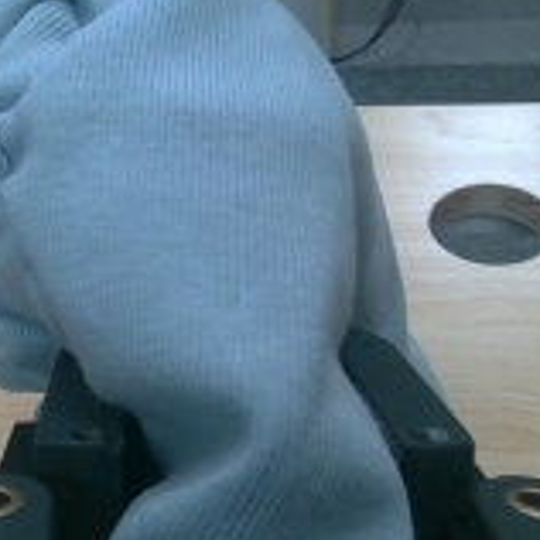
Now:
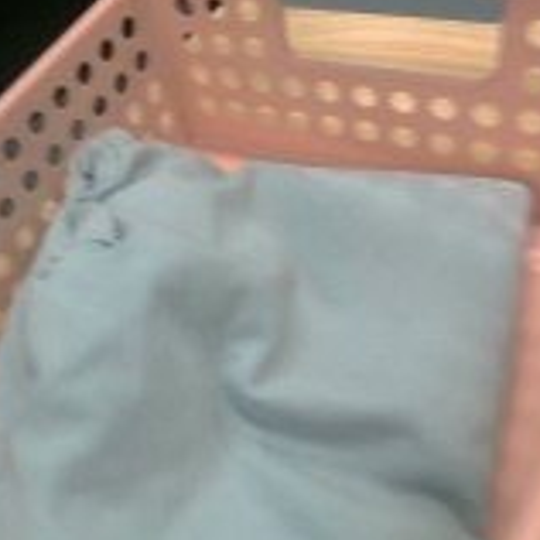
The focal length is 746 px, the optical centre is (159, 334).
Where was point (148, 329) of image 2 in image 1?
out of view
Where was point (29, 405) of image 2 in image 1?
out of view
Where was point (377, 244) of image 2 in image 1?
out of view
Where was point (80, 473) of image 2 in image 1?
out of view
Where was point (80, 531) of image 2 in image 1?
out of view
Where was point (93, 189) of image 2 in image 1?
out of view
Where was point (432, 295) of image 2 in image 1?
out of view
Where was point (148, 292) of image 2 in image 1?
out of view
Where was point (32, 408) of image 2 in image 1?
out of view
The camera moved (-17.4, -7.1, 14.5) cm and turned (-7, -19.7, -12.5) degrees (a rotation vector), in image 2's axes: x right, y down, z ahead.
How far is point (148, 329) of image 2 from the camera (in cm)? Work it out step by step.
Match in image 1: out of view, so can't triangulate
Depth by eye ≈ 20.4 cm
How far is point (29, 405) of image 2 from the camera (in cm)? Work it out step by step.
Match in image 1: out of view, so can't triangulate
Depth by eye ≈ 20.1 cm
